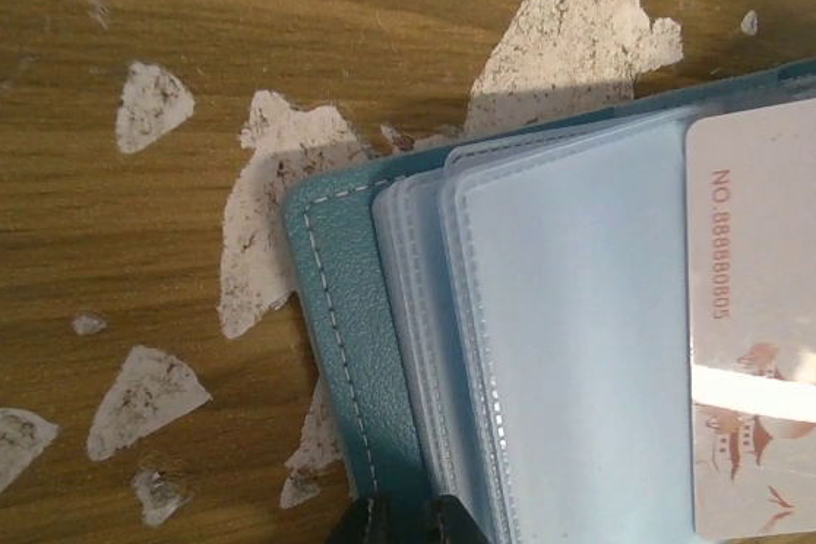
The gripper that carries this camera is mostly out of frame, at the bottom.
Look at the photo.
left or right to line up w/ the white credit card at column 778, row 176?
Right.
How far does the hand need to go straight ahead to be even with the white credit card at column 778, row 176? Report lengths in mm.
Approx. 24 mm.
